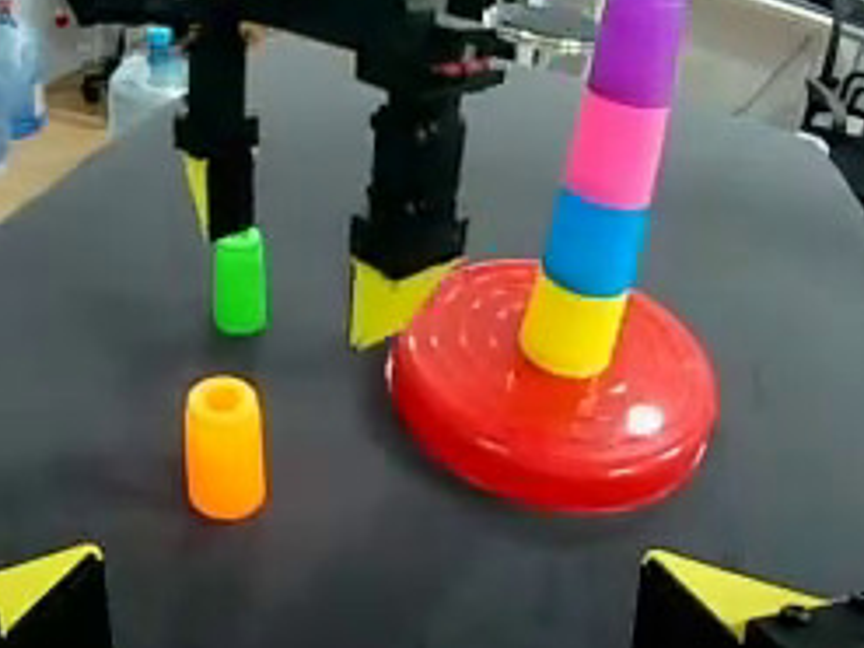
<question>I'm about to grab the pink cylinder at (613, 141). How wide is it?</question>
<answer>39 millimeters</answer>
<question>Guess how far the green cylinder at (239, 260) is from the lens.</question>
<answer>374 millimeters</answer>
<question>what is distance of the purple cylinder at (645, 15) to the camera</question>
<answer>269 millimeters</answer>
